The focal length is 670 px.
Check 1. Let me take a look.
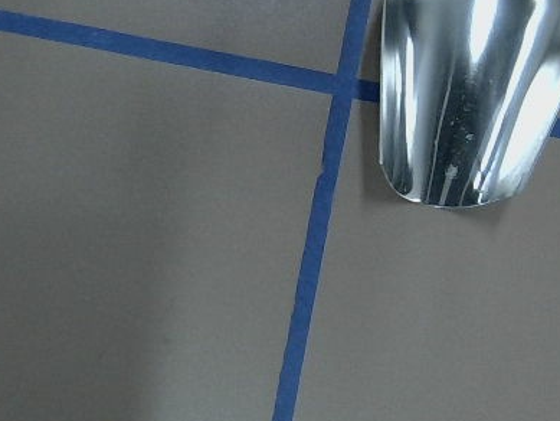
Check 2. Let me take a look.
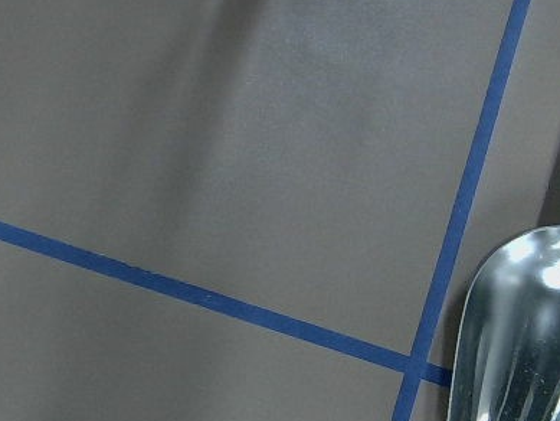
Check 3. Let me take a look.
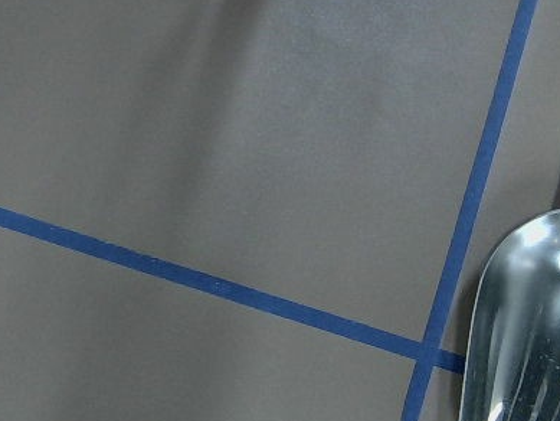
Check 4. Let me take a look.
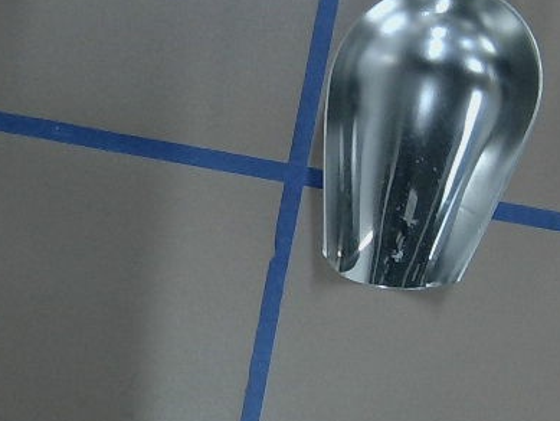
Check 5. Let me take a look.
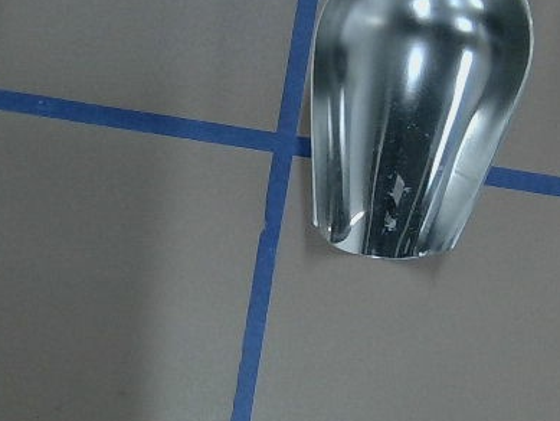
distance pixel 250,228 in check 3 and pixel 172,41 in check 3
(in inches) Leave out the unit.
4.6
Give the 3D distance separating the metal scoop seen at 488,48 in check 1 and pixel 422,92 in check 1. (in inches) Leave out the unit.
1.3
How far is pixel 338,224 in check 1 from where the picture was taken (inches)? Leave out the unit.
12.8
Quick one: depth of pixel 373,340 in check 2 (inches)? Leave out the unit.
14.7
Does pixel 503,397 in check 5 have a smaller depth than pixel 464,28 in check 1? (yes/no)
No.
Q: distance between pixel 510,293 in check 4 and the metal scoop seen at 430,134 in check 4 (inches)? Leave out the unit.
4.0
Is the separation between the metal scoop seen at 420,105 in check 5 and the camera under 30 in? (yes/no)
Yes.
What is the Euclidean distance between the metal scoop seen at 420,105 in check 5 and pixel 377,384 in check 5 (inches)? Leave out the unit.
5.5
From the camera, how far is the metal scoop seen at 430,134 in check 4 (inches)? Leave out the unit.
12.1
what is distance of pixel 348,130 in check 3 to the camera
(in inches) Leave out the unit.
15.1
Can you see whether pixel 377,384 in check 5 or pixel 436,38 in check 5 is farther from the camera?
pixel 377,384 in check 5
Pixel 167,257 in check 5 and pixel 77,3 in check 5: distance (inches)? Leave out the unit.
5.2
